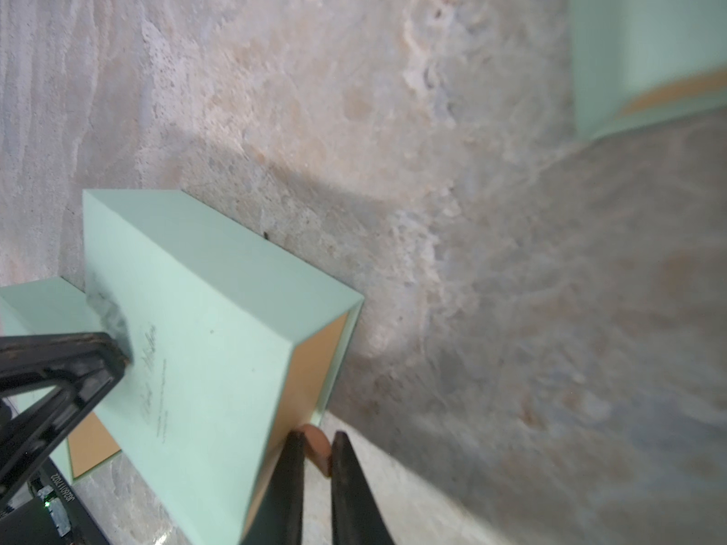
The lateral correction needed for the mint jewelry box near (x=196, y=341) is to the left.
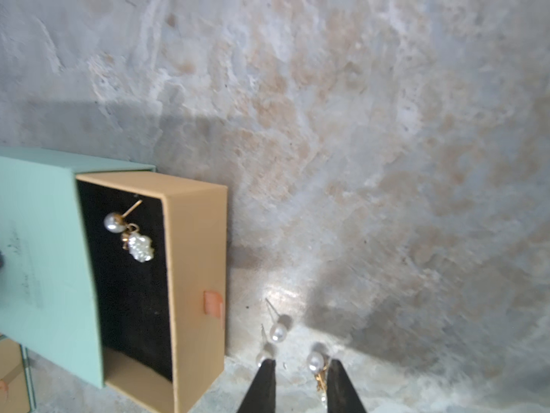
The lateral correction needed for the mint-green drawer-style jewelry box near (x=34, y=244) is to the left.
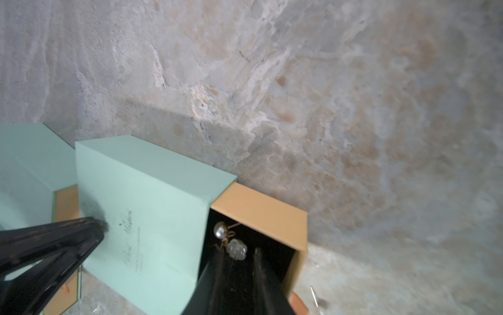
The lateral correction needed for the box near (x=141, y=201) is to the left.
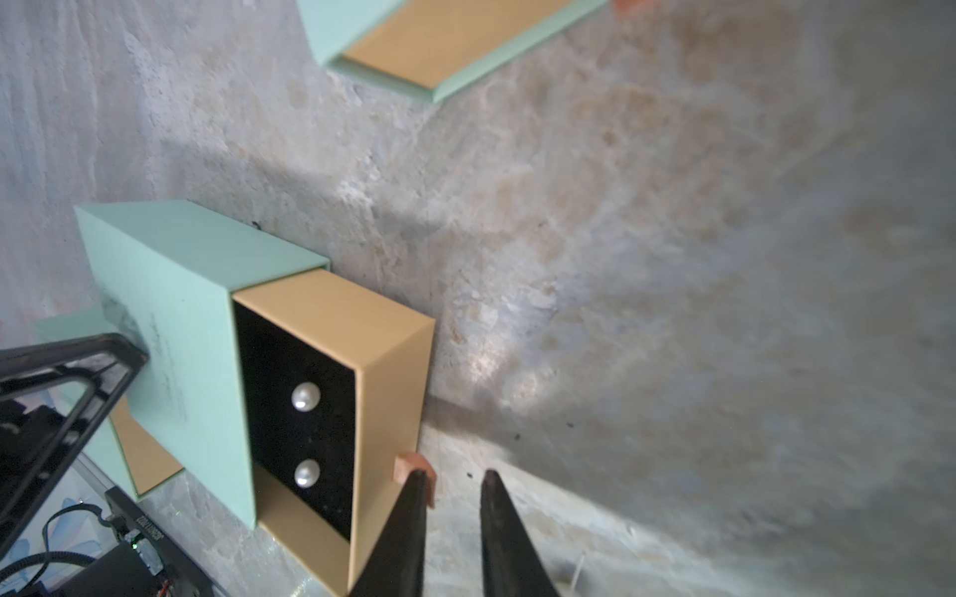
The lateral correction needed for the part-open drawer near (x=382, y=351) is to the left.
